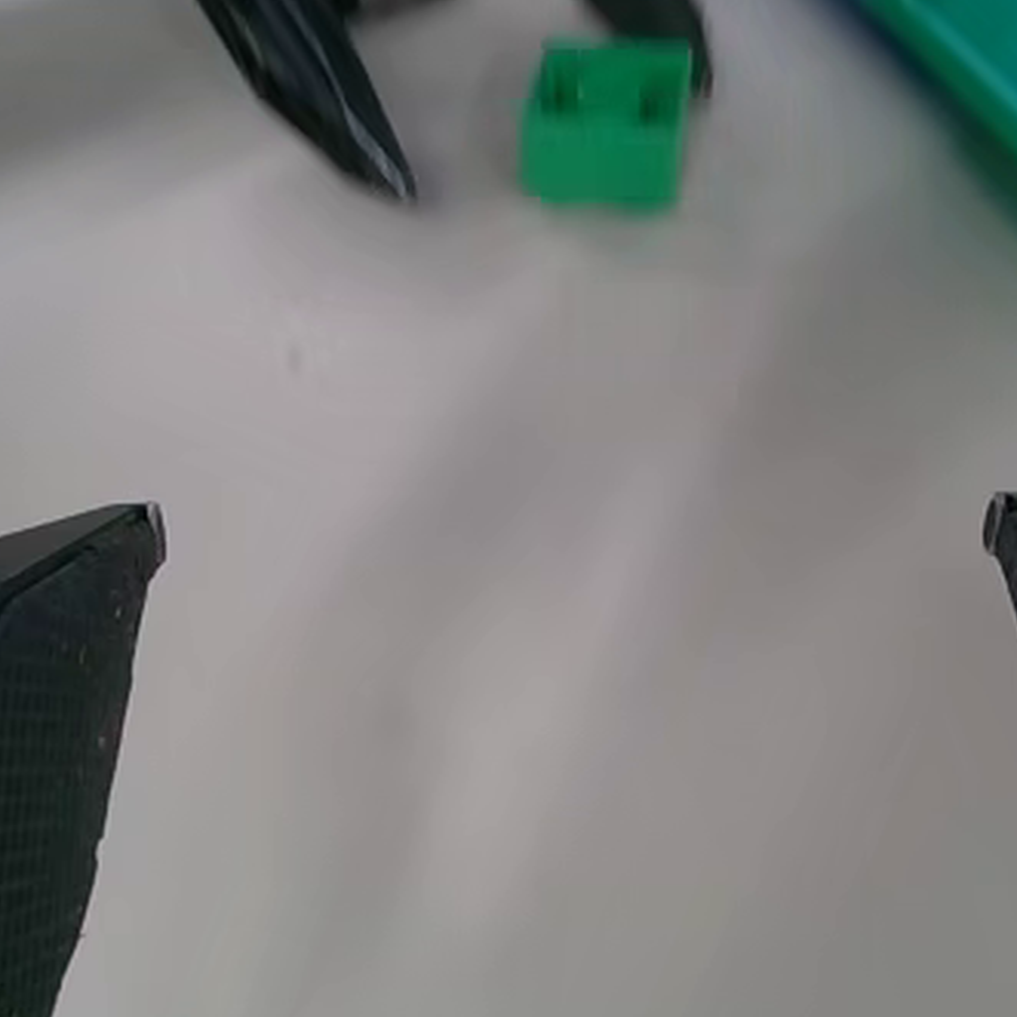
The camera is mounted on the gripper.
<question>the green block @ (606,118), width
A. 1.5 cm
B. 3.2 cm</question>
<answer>B</answer>
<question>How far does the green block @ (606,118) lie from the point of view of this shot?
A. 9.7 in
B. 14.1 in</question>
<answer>A</answer>
